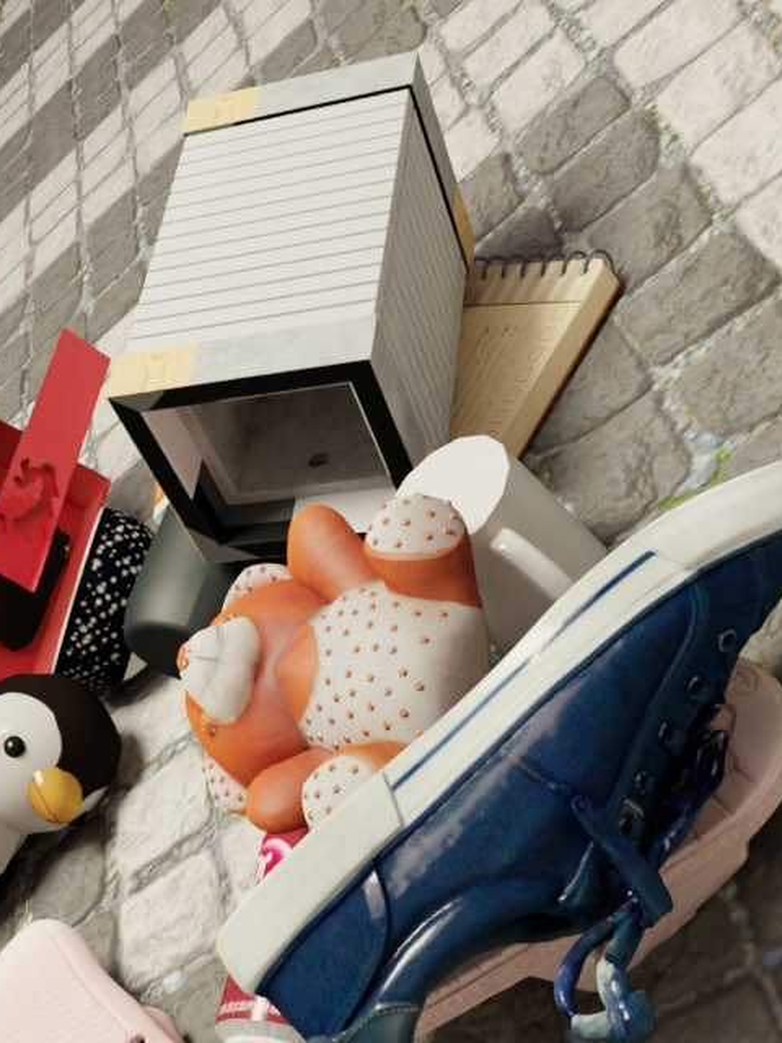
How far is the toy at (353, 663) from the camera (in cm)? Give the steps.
Edge pixels: (205, 773), (469, 536)
Physical size ≈ 16.6 cm
Size in the image = √((469 - 205)² + (773 - 536)²) = 355 px
Focal length ≈ 1490 px
Distance from the camera = focal length × physical size / size in the image = 1490 × 16.6 / 355 = 69.7 cm
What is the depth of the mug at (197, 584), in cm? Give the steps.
Edge pixels: (249, 558), (171, 676)
Physical size ≈ 8.7 cm
Size in the image = √((249 - 171)² + (676 - 558)²) = 141 px
Distance from the camera = focal length × physical size / size in the image = 1490 × 8.7 / 141 = 91.9 cm
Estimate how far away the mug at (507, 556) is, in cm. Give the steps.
Edge pixels: (420, 462), (557, 601)
Physical size ≈ 9.4 cm
Size in the image = √((557 - 420)² + (601 - 462)²) = 195 px
Distance from the camera = focal length × physical size / size in the image = 1490 × 9.4 / 195 = 71.8 cm
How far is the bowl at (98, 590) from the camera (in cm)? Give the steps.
Edge pixels: (135, 517), (86, 687)
Physical size ≈ 11.7 cm
Size in the image = √((135 - 86)² + (687 - 517)²) = 177 px
Distance from the camera = focal length × physical size / size in the image = 1490 × 11.7 / 177 = 98.5 cm
